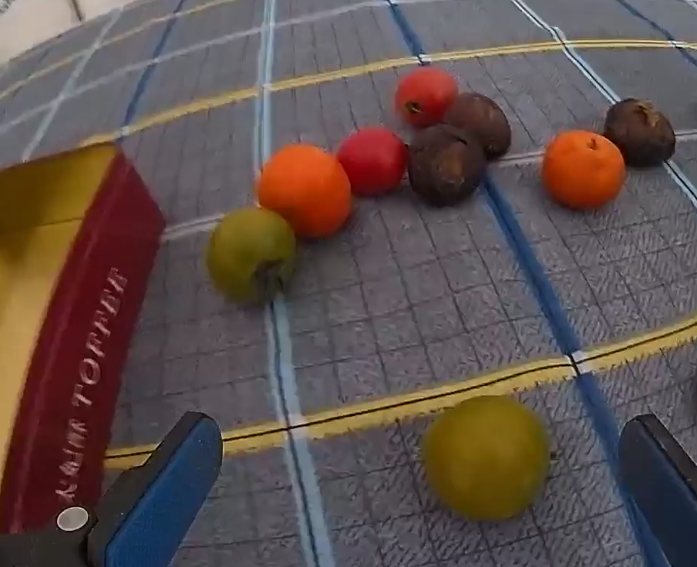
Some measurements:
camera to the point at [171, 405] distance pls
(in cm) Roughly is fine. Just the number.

17

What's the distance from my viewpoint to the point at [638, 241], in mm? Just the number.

178

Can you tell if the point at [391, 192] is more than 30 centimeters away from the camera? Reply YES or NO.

NO

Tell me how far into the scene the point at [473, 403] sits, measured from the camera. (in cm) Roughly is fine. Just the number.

13

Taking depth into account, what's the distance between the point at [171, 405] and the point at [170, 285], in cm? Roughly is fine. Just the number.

6

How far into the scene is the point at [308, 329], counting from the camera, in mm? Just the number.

182

